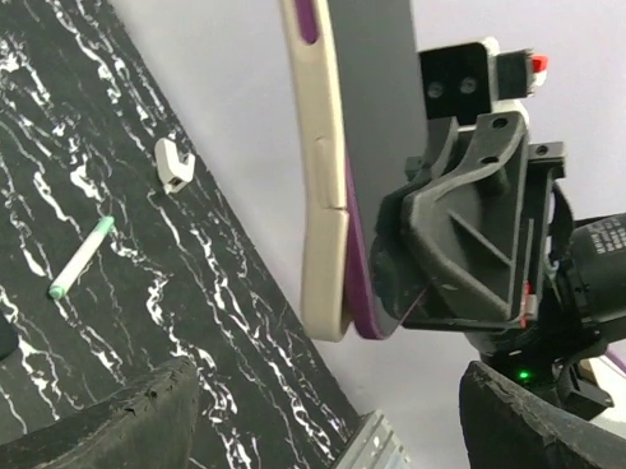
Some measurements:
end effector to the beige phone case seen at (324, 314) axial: 1.8 centimeters
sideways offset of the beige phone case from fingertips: left: 0.1 centimeters
